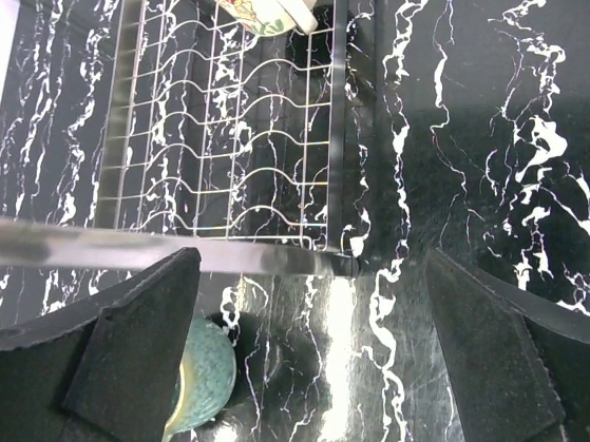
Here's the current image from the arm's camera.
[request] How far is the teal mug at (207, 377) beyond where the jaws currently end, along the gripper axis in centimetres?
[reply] 3.8 cm
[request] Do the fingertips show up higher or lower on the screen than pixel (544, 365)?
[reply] Higher
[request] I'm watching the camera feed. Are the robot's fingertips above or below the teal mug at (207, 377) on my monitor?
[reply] Above
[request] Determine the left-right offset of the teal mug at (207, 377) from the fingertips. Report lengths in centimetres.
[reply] Left: 9.6 cm
